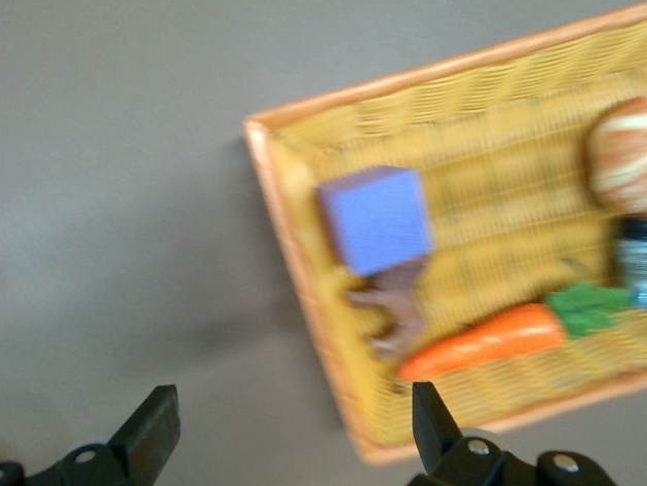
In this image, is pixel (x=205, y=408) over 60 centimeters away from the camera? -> Nope.
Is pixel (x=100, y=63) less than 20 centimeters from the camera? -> Nope.
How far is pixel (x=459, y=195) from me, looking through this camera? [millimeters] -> About 346 millimeters from the camera.
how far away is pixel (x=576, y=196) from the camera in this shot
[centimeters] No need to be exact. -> Roughly 35 centimeters.
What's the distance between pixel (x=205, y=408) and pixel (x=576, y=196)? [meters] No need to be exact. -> Straight line: 0.39 meters.
